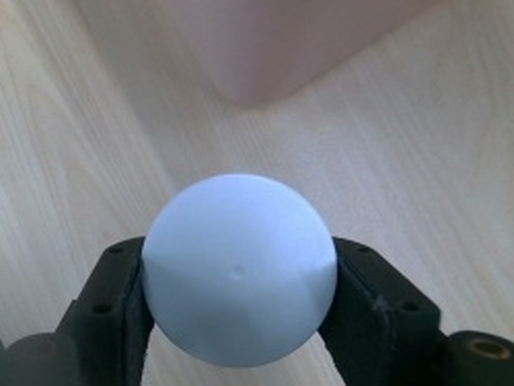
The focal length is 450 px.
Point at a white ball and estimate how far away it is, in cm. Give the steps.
Pixel: (239, 255)
Edge pixels: (144, 271), (336, 271)
Size in the image = 336 − 144 = 192 px
Actual size ≈ 3.9 cm
Depth = focal length × actual size / size in the image = 450 × 3.9 / 192 = 9.1 cm
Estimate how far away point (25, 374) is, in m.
0.063
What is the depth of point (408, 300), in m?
0.075
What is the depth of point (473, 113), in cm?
20.1
